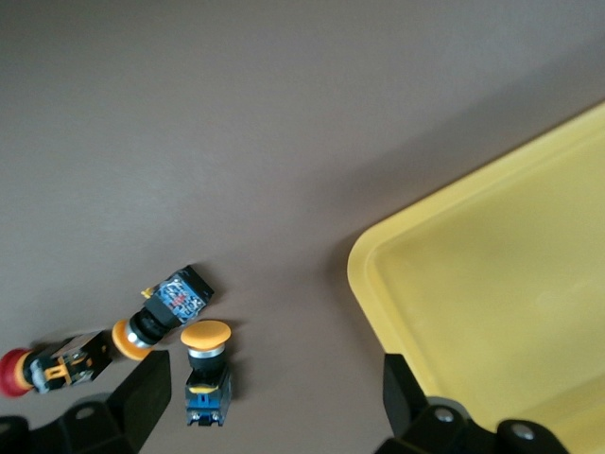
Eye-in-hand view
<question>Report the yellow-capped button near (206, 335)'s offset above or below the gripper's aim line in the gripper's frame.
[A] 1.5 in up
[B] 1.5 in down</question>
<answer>B</answer>
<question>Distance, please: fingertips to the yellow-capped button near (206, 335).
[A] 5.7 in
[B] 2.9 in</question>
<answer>A</answer>
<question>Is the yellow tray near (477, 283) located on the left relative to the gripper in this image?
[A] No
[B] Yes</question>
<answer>A</answer>
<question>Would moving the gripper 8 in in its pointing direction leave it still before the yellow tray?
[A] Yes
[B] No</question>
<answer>B</answer>
